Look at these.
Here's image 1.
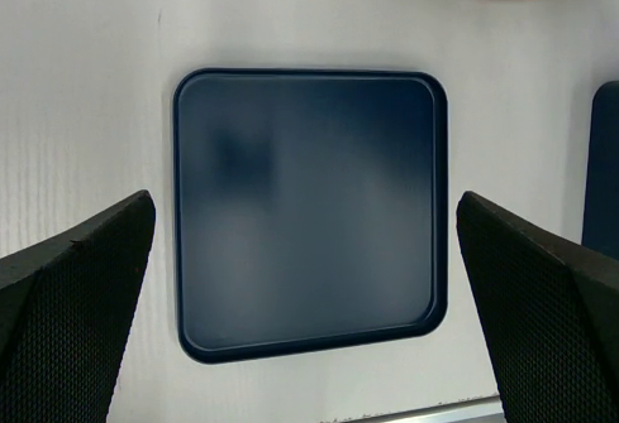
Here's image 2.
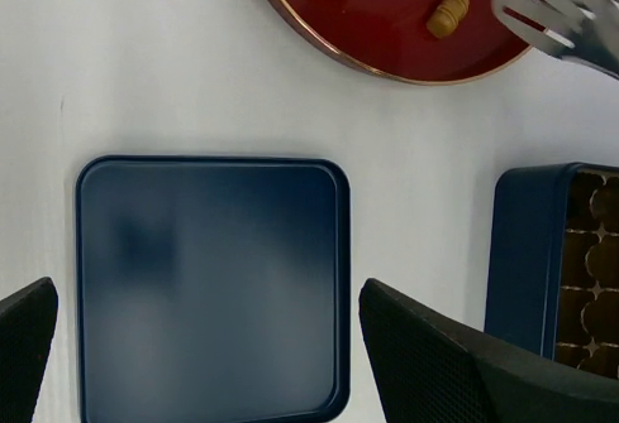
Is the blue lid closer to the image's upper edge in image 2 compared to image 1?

no

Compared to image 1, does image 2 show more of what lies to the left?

no

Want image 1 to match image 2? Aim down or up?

up

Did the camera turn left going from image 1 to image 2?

no

